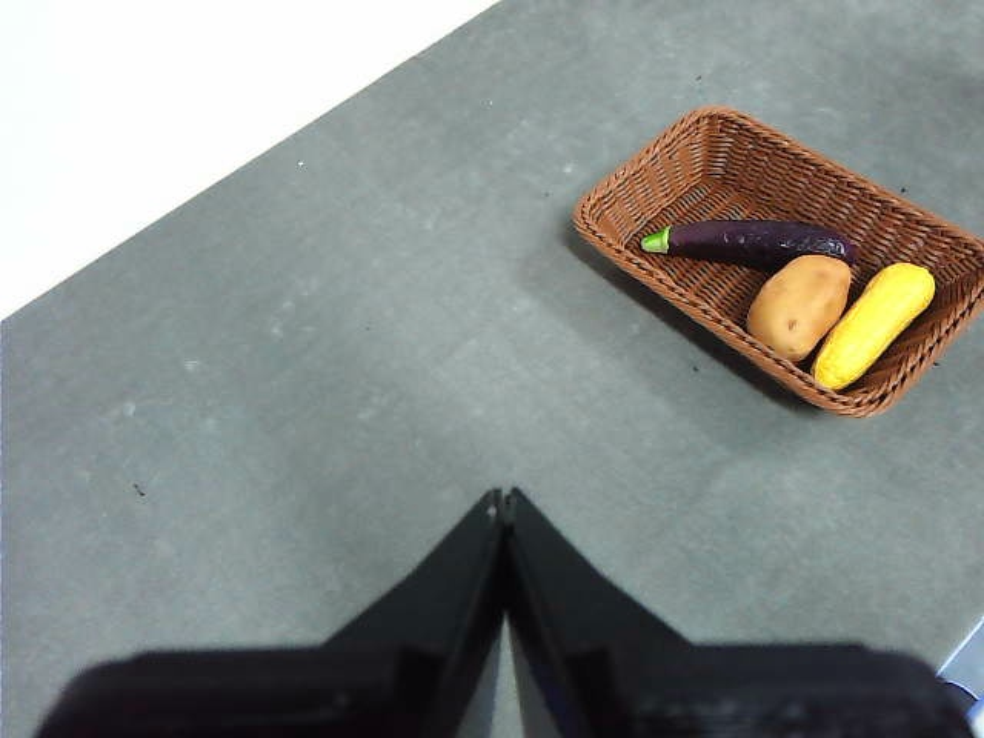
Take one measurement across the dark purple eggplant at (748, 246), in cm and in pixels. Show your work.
Physical size ≈ 3.8 cm
Edge pixels: (748, 220), (748, 265)
Size in the image = 265 − 220 = 45 px
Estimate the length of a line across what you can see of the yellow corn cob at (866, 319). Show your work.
Physical size ≈ 3.8 cm
Edge pixels: (852, 306), (891, 343)
Size in the image = √((891 − 852)² + (343 − 306)²) = 54 px
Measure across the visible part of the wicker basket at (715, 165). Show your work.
Physical size ≈ 29.6 cm
Edge pixels: (644, 148), (940, 352)
Size in the image = √((940 − 644)² + (352 − 148)²) = 359 px
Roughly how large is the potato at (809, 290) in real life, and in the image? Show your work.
Physical size ≈ 8.6 cm
Edge pixels: (768, 345), (833, 259)
Size in the image = √((833 − 768)² + (345 − 259)²) = 108 px
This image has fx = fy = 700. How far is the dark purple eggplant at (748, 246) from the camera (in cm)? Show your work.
Depth = focal length × physical size / size in the image = 700 × 3.8 / 45 = 59.1 cm
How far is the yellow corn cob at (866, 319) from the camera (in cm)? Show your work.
Depth = focal length × physical size / size in the image = 700 × 3.8 / 54 = 49.3 cm
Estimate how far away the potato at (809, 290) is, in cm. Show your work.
Depth = focal length × physical size / size in the image = 700 × 8.6 / 108 = 55.7 cm
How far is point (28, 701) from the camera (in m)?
0.52
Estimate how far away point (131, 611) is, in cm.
54.1
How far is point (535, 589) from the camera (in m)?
0.09
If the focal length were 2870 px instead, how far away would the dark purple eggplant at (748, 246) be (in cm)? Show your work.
Depth = focal length × physical size / size in the image = 2870 × 3.8 / 45 = 242.4 cm
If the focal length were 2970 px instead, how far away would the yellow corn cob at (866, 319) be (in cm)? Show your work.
Depth = focal length × physical size / size in the image = 2970 × 3.8 / 54 = 209.0 cm
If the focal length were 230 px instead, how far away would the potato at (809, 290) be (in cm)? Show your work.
Depth = focal length × physical size / size in the image = 230 × 8.6 / 108 = 18.3 cm
